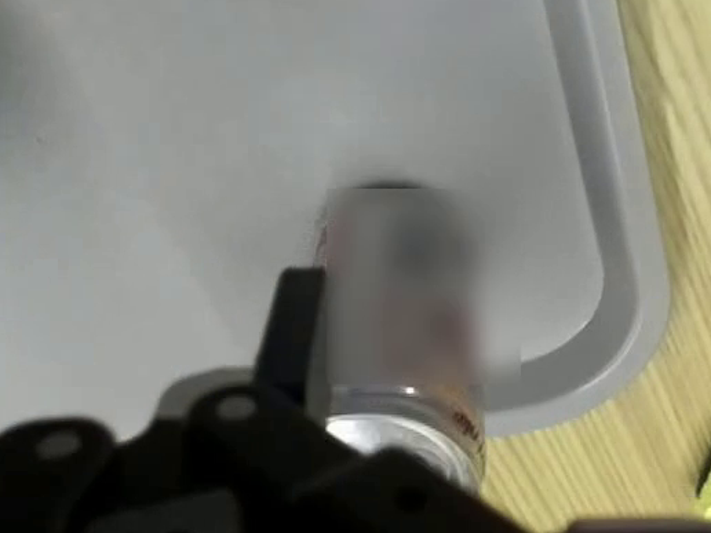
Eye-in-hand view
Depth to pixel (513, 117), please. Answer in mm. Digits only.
308
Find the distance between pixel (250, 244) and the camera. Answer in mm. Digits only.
343
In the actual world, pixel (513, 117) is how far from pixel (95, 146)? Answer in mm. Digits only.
133
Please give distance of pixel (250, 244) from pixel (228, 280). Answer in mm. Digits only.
18
